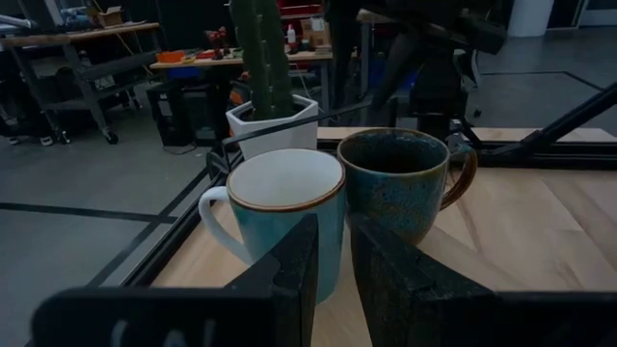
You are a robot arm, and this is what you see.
The lateral offset of the dark mug located at 400,178 from the gripper fingertips is 6.2 cm to the right.
The approach-axis offset between the TCP and the dark mug located at 400,178 is 14.1 cm.
